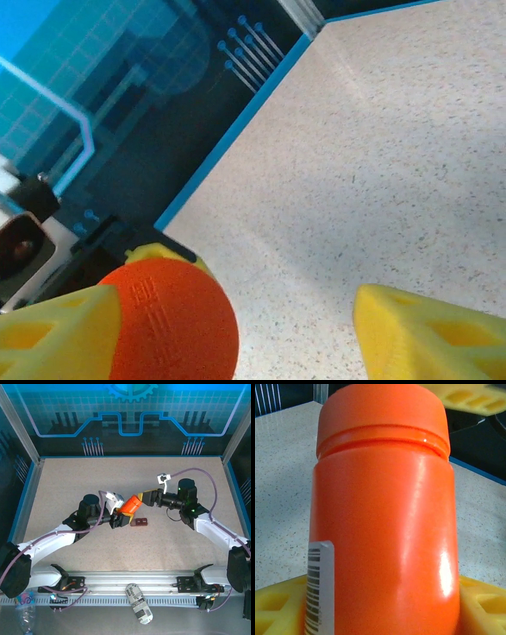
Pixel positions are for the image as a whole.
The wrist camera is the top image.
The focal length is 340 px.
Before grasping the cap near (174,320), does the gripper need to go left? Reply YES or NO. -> YES
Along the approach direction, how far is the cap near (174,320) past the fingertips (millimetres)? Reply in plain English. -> Along the tool axis, the cap near (174,320) sits beyond the tool tip by 7 mm.
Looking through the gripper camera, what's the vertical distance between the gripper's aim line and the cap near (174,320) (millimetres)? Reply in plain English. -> The end-effector-frame vertical offset from the gripper line to the cap near (174,320) comes out to 16 mm down.
